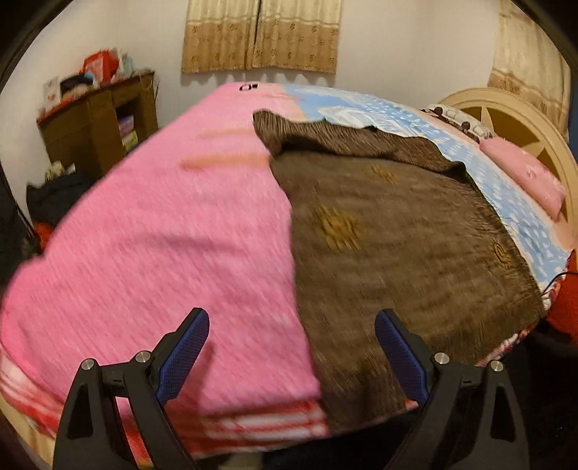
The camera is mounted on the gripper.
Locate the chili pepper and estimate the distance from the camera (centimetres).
not found
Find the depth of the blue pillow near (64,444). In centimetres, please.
no blue pillow in this image
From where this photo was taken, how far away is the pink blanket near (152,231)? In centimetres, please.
16.9
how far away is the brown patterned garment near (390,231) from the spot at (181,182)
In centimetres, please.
23.3
